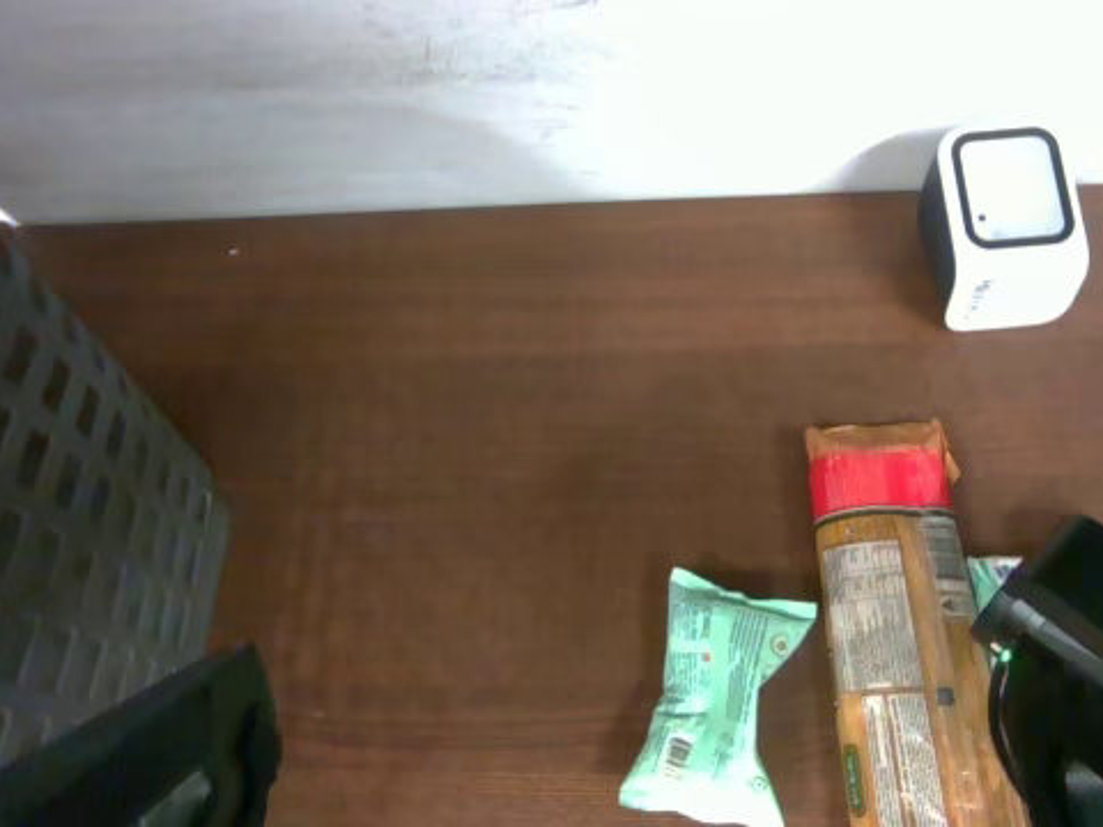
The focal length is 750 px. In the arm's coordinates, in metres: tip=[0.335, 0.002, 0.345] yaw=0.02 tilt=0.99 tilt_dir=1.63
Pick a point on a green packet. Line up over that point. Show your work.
Green packet: at (736, 635)
Going straight down, the gripper lands at: (676, 810)
Offset right in the image ≈ 0.035 m
Offset up in the image ≈ 0.085 m
Image right, in the arm's axes = (cos(yaw), sin(yaw)) = (cos(0.02), sin(0.02)) = (1.000, 0.020)
Image up, in the arm's axes = (-sin(yaw), cos(yaw)) = (-0.020, 1.000)
Move = offset right · image right + offset up · image up = 0.035 · (1.000, 0.020) + 0.085 · (-0.020, 1.000) = (0.033, 0.086) m
Goal = tip + move = (0.335, 0.002) + (0.033, 0.086) = (0.368, 0.088) m
Length of the move = √(0.033² + 0.086²) = 0.092 m
Lined up already (within 0.02 m)? 0.092 ≥ 0.02, so no
